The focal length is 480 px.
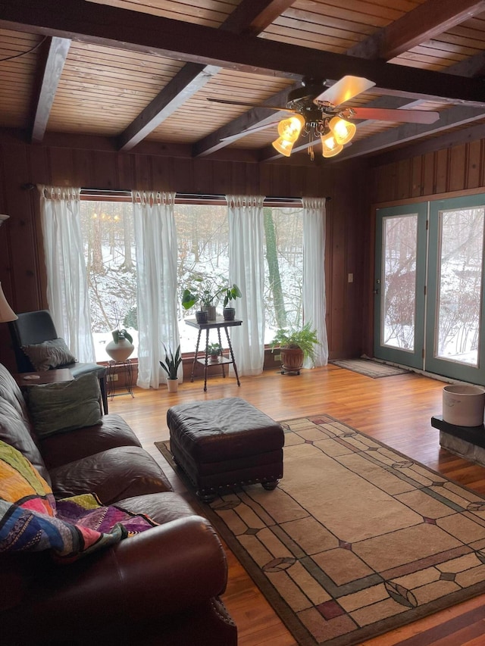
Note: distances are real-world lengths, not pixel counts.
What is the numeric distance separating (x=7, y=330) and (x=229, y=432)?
118 inches

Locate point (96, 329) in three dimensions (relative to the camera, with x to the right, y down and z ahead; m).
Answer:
(-1.64, 0.07, 5.43)

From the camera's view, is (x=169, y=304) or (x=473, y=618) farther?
(x=169, y=304)

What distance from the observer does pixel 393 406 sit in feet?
15.1

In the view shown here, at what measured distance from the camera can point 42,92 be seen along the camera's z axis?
10.6 ft

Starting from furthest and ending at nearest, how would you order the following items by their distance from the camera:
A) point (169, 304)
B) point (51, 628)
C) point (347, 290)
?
1. point (347, 290)
2. point (169, 304)
3. point (51, 628)

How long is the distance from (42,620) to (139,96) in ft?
11.7

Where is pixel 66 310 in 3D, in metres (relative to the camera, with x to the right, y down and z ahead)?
(-1.82, -0.13, 4.97)

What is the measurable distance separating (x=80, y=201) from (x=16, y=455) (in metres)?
3.91

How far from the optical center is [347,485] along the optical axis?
3.03 m

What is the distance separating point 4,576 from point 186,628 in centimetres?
58

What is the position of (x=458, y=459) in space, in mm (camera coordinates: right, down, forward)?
(1521, 959, 3391)

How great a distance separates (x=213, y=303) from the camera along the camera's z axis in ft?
19.0

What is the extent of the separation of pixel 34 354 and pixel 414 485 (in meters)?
3.17

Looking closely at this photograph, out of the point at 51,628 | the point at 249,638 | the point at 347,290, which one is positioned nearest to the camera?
the point at 51,628

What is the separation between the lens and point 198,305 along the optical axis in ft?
19.1

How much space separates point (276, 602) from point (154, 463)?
0.84 meters

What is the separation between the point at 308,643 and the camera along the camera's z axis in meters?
1.81

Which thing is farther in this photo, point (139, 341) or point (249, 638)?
point (139, 341)

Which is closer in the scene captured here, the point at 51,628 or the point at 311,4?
the point at 51,628

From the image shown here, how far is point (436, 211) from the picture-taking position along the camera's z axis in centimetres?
549

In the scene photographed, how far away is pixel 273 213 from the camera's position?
6.16 metres

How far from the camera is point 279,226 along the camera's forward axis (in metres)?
6.21
